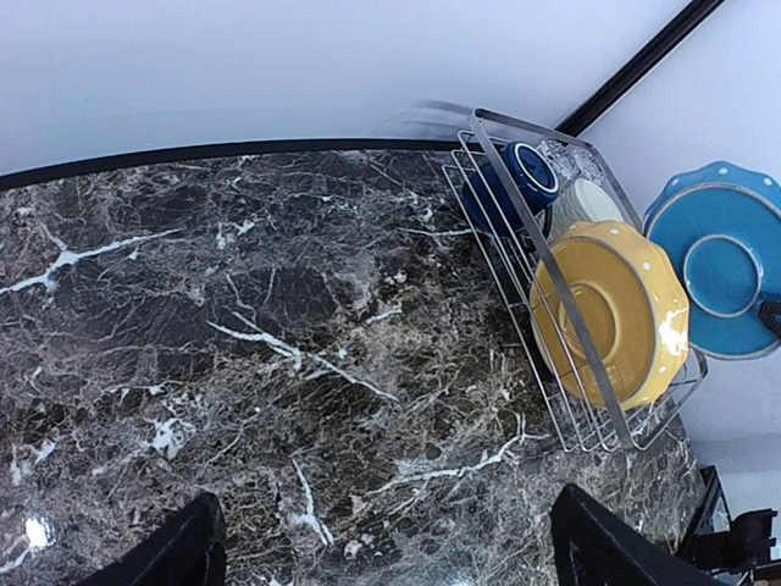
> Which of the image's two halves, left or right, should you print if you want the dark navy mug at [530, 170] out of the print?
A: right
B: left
B
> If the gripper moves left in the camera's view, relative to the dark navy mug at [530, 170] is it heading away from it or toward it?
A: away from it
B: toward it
A
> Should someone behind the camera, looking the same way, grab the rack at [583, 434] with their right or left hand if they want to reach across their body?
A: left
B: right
A
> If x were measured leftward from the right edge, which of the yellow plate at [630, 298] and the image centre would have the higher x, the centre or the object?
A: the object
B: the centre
B
